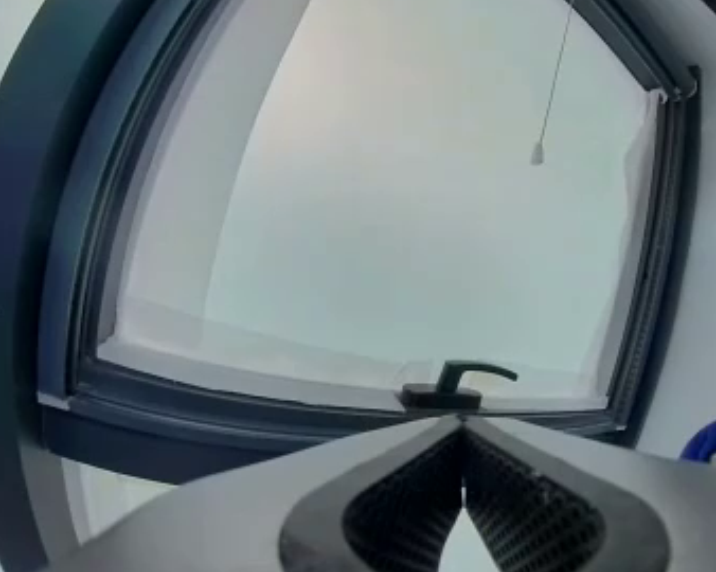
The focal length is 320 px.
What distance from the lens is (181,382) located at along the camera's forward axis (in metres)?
0.300

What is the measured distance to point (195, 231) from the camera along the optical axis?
12.95 inches

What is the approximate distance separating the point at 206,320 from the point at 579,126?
0.615 meters

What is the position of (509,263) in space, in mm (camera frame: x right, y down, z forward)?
(214, -30, 421)

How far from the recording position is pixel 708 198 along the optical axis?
364 mm

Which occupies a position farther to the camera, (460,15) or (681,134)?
(681,134)

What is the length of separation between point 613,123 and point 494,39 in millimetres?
307

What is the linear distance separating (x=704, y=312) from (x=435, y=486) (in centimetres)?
64.7

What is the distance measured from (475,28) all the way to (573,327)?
1.698 feet

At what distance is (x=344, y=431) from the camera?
330 mm

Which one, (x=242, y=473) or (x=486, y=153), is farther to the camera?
(x=486, y=153)

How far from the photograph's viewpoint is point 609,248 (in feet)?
1.542

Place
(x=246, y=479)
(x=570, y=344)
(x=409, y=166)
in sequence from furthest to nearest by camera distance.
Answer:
(x=570, y=344) > (x=409, y=166) > (x=246, y=479)

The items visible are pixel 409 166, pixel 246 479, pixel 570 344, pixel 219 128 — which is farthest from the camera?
pixel 570 344

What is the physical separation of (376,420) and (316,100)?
35.6cm

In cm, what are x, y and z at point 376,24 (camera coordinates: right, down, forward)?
(0.2, -31.8, 32.5)

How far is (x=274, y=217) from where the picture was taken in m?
0.345

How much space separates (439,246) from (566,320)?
0.285 m

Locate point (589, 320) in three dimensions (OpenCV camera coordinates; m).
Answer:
(0.417, 0.075, 0.484)

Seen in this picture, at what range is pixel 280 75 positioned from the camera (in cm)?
31.7

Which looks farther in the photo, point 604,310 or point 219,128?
point 604,310

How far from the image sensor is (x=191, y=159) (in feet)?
1.030

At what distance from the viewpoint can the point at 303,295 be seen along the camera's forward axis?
36.7 cm
